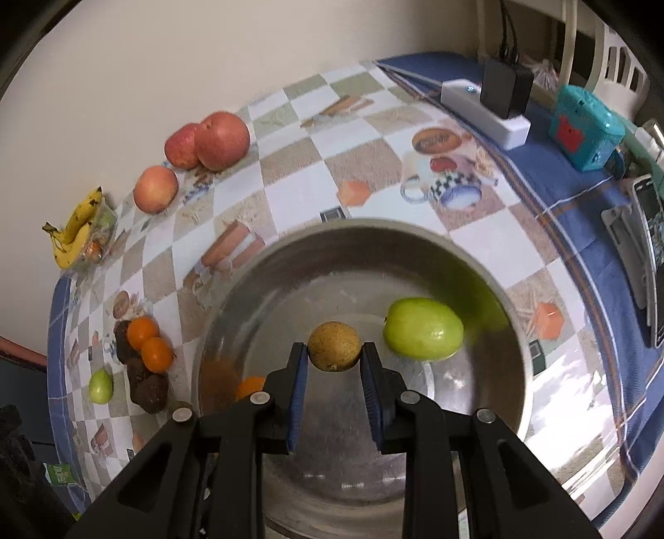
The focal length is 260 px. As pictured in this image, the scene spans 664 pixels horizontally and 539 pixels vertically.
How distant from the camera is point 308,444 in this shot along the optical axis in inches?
6.27

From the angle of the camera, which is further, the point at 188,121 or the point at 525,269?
the point at 188,121

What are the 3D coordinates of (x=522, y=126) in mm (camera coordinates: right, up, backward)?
(201, 167, -170)

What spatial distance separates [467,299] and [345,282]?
0.089m

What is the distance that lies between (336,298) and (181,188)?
305 millimetres

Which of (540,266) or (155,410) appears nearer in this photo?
(540,266)

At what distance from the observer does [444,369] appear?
0.504 feet

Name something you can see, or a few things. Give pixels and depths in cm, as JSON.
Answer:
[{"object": "brown speckled fruit", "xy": [334, 346], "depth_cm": 11.3}, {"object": "green fruit", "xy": [422, 334], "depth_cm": 13.5}]

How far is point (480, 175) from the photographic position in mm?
187

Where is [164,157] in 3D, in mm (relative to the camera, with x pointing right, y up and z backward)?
(-319, 246, -366)

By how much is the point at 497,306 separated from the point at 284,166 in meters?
0.234

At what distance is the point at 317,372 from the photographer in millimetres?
177

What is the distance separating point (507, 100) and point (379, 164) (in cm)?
15.7

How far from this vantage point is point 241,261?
0.225 metres

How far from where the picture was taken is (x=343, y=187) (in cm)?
21.9

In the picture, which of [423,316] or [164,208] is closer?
[423,316]

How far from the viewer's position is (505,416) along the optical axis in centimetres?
11.4

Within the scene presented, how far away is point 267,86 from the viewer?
0.324 m
